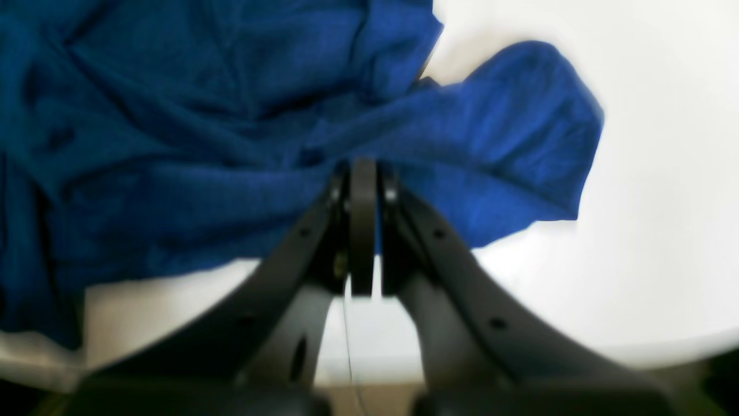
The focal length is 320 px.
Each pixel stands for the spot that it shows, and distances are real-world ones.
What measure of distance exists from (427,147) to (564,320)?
0.569 feet

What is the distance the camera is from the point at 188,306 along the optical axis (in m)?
0.238

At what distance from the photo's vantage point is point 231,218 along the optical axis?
20.1 cm

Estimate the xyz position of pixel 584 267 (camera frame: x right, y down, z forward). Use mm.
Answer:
(160, 44, 235)

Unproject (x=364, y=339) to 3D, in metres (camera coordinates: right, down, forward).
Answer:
(-0.004, 0.100, 0.241)

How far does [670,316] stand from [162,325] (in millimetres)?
388

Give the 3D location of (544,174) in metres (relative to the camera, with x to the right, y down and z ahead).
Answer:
(0.120, -0.023, 0.218)

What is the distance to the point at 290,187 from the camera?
0.197 meters

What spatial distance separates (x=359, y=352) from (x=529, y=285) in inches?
5.51

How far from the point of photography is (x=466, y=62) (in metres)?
0.223

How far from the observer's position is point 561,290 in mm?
239

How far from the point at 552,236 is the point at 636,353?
117 millimetres

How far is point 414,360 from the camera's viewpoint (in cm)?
24.9

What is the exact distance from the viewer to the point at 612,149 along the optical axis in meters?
0.218

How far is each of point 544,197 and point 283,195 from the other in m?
0.174

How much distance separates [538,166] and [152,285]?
29.2 cm

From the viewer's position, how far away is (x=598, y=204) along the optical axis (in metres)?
0.226

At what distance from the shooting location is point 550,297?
24.1cm
